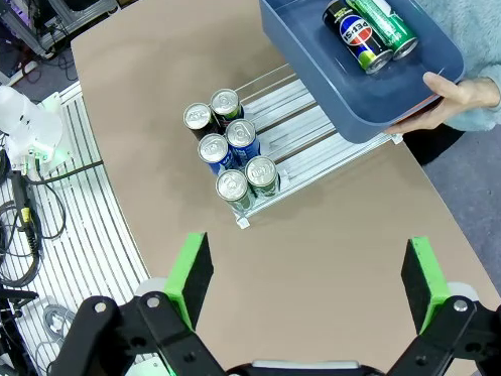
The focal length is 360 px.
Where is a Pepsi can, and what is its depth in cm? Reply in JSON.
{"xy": [372, 53], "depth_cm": 48.8}
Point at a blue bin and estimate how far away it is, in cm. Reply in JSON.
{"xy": [358, 94], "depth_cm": 52.3}
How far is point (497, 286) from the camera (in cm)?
151.7
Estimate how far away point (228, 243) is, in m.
0.69
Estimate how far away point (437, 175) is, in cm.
169.2
